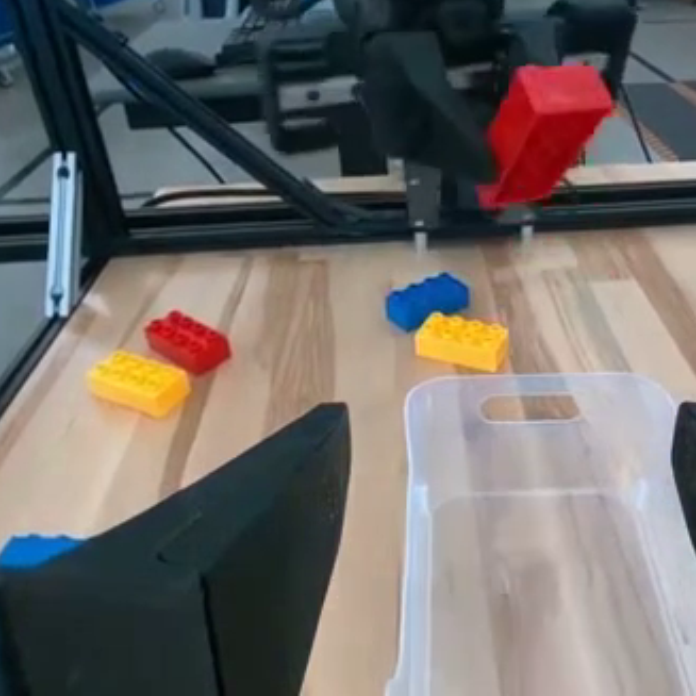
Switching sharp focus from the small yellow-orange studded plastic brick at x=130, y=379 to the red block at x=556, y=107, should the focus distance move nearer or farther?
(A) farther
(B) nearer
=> B
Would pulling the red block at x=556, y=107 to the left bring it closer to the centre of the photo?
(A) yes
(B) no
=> A
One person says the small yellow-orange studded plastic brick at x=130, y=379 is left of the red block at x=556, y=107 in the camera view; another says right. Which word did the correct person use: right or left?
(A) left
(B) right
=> A
